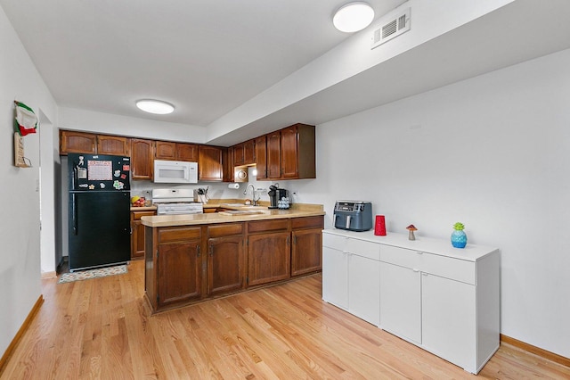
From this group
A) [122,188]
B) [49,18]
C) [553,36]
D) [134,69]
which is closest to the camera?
[553,36]

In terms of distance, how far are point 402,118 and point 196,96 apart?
2573 mm

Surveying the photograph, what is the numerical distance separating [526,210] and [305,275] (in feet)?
7.92

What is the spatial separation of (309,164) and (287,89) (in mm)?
1211

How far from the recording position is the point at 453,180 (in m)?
2.35

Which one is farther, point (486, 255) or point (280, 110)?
point (280, 110)

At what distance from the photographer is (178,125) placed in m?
4.95

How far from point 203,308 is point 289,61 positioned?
8.44 feet

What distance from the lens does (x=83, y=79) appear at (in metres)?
2.99

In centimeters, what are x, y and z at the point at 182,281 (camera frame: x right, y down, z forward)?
(-102, 91, 263)

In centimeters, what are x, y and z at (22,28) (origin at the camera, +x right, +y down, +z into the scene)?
(-205, -126, 206)

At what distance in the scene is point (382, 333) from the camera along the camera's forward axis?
7.22 feet

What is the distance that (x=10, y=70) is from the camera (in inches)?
79.4

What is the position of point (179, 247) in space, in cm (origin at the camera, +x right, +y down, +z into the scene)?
(-104, 57, 260)

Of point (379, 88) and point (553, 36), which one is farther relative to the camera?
point (379, 88)

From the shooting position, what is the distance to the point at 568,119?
1.78 m

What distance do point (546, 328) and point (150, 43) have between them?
3760mm

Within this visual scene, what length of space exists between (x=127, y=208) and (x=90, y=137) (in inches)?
52.1

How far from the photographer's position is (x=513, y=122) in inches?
79.4

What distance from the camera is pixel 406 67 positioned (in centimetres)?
201

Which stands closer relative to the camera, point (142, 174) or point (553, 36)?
point (553, 36)

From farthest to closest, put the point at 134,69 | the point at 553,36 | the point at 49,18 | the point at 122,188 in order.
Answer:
the point at 122,188 → the point at 134,69 → the point at 49,18 → the point at 553,36

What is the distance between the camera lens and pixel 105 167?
13.2 feet
